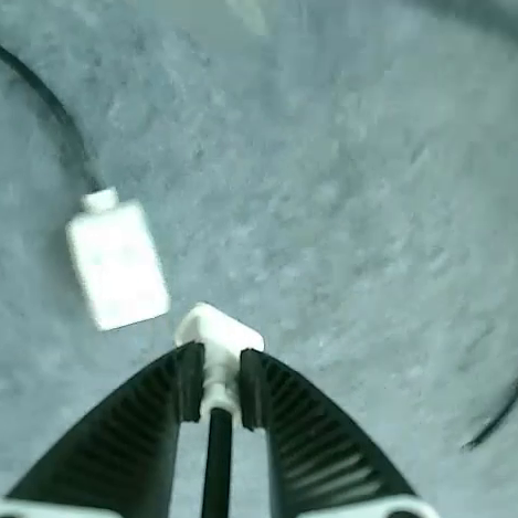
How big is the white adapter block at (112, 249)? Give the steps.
Actual size: about 5.6 cm
Opposite edges: (94, 194), (136, 322)
Apparent size = sqrt((136 - 94)^2 + (322 - 194)^2) = 135 px
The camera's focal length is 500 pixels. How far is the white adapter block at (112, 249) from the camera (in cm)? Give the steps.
Distance = focal length * actual size / apparent size = 500 * 5.6 / 135 = 20.7 cm
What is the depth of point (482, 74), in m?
0.213
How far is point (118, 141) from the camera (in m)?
0.207
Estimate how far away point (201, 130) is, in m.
0.208
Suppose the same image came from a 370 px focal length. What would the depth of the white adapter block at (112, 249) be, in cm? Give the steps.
Distance = focal length * actual size / apparent size = 370 * 5.6 / 135 = 15.3 cm
